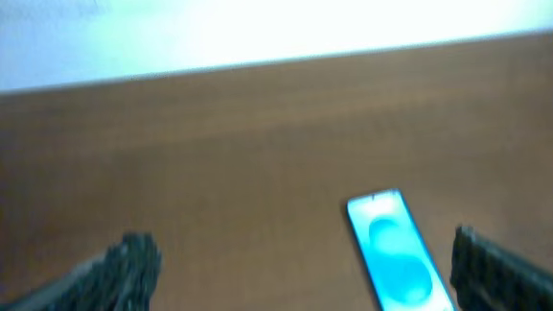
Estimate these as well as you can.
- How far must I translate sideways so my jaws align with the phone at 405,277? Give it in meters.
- Right by 0.108 m.
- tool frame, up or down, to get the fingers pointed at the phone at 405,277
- Down.
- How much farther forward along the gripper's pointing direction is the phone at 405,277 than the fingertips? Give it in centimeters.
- 16.7 cm.
